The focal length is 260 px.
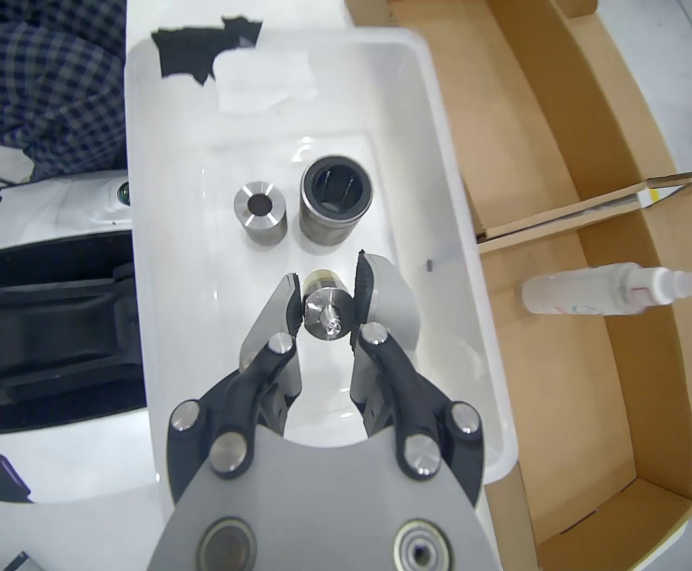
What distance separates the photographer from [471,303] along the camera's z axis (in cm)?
15.9

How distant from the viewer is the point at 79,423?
39.1cm

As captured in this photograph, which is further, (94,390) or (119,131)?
(94,390)

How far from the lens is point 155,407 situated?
12.2 centimetres

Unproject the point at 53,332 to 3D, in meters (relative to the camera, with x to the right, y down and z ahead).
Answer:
(-0.529, 0.115, 0.455)

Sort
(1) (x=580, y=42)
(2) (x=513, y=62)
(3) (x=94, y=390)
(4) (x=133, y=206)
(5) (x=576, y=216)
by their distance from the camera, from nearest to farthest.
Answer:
(4) (x=133, y=206) → (5) (x=576, y=216) → (1) (x=580, y=42) → (2) (x=513, y=62) → (3) (x=94, y=390)

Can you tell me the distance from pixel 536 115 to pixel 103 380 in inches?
33.61

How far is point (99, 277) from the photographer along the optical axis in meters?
0.544

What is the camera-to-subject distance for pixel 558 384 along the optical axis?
0.254m

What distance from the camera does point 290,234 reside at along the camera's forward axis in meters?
0.245

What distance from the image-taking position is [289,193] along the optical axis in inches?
9.83

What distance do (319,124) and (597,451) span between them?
0.460 metres

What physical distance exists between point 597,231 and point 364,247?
10.33 inches

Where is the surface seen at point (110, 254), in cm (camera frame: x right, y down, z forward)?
(-43.5, -3.3, 49.0)

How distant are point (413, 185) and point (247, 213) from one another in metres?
0.133

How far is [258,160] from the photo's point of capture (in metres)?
0.249

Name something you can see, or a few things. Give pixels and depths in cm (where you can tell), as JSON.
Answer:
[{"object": "clear plastic bin", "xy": [450, 161]}, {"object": "dark-lined steel sleeve", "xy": [335, 198], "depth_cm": 21.7}, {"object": "smaller silver bushing", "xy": [261, 212], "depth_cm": 19.8}, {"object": "small white spray bottle", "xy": [599, 295], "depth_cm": 18.2}, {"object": "small silver metal cylinder", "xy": [327, 315]}]

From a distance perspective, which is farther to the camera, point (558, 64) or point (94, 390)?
point (94, 390)
